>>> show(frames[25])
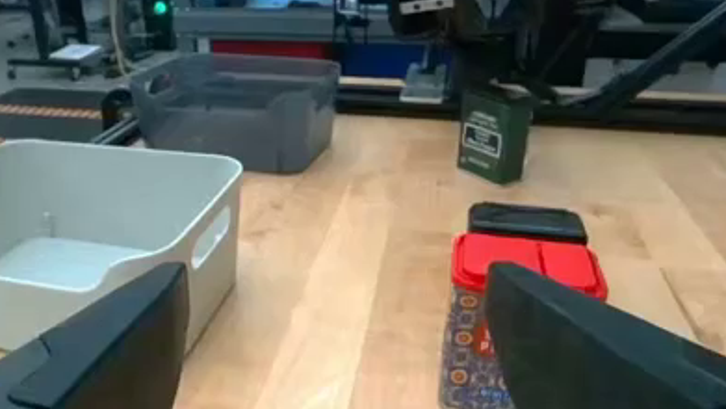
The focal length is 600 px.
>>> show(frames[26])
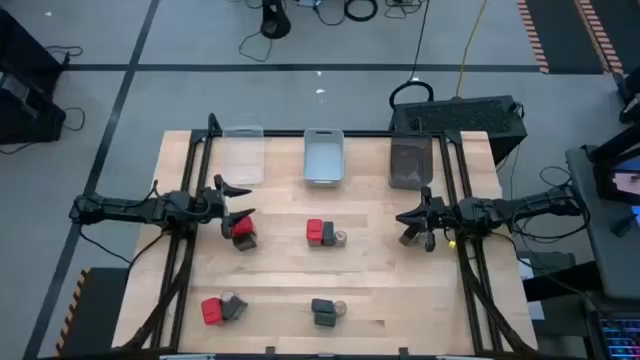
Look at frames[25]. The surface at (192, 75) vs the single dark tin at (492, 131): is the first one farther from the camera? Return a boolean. true
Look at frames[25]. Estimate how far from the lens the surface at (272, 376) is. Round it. 32 cm
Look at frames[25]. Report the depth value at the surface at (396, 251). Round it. 45 cm
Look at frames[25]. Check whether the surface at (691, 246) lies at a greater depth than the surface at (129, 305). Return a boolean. true
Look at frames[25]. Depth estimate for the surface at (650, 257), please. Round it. 46 cm
